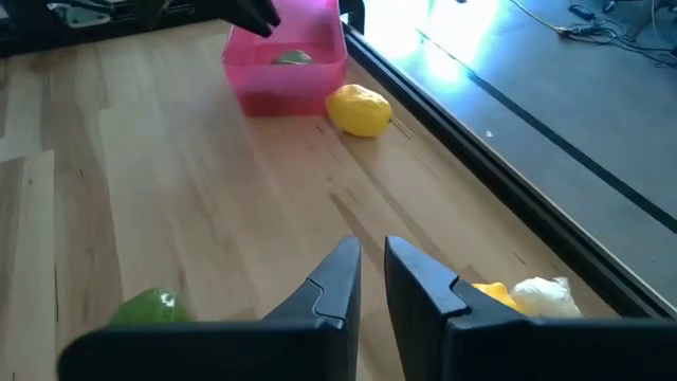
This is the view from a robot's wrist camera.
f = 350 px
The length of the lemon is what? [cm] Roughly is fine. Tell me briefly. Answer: From one end to the other, the lemon is roughly 7 cm.
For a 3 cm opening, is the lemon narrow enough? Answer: no
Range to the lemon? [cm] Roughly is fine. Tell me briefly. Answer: From where the picture was taken, the lemon is about 34 cm away.
